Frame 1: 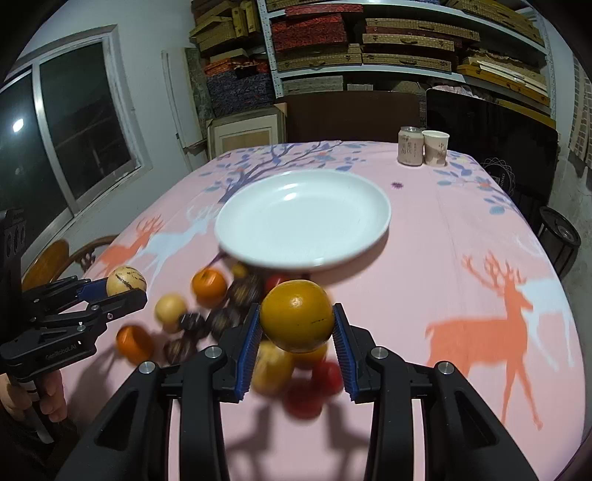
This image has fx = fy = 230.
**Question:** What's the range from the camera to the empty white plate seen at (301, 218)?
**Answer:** Maybe 35.0 cm.

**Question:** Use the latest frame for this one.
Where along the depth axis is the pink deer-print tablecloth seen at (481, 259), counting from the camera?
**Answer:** The pink deer-print tablecloth seen at (481, 259) sits about 23.4 cm away.

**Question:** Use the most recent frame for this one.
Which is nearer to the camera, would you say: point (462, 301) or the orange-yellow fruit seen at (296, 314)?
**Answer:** That's the orange-yellow fruit seen at (296, 314).

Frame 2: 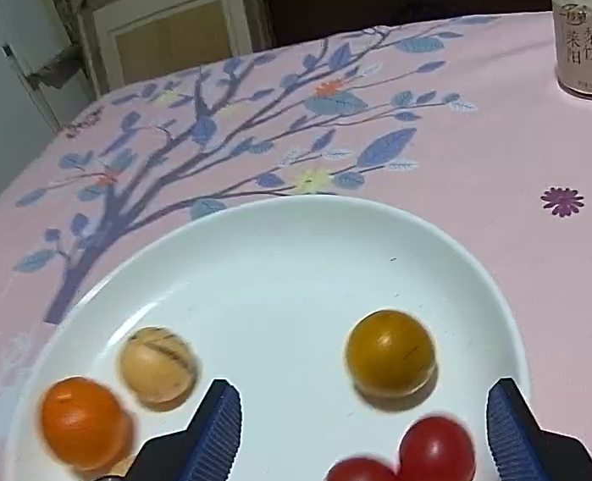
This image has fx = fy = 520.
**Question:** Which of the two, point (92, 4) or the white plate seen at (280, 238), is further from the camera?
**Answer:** My answer is point (92, 4).

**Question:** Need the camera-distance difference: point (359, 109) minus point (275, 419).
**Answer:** That's about 19.2 cm.

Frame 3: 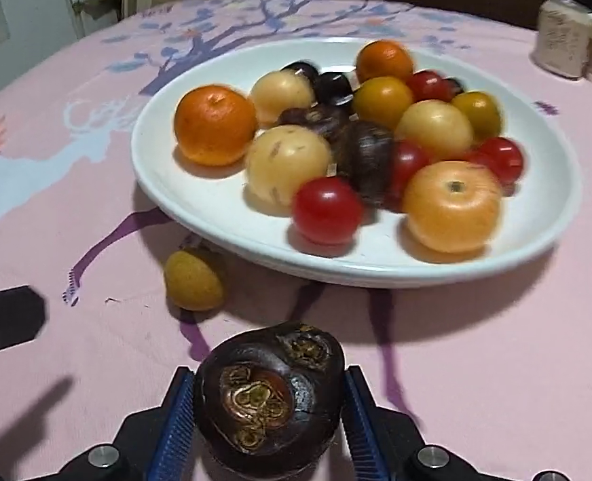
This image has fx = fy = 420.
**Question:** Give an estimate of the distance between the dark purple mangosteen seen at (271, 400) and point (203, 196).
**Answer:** ~13.4 cm

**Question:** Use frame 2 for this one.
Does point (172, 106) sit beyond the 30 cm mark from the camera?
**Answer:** yes

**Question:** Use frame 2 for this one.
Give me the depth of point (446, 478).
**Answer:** That's 16.5 cm.

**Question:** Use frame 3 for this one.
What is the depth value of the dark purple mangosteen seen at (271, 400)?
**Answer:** Around 10.5 cm.

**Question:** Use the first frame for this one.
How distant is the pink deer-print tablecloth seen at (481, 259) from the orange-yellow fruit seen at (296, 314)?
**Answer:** I get 28.2 cm.

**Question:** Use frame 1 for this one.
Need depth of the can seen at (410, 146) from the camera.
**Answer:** Its depth is about 44.8 cm.

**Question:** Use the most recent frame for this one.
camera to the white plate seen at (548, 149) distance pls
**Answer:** The white plate seen at (548, 149) sits about 21.9 cm away.

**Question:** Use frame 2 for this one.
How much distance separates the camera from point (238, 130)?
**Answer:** Maybe 47.5 cm.

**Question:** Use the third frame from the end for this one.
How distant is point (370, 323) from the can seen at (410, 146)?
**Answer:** They're about 44.3 cm apart.

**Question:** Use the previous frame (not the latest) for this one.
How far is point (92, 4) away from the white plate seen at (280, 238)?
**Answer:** That's roughly 146.4 cm.

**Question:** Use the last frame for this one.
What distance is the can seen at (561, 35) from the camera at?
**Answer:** About 35.9 cm.

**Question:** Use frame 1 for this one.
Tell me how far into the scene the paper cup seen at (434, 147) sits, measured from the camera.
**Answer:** Around 43.1 cm.

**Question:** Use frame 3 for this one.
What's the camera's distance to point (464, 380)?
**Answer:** The camera is 14.6 cm from point (464, 380).

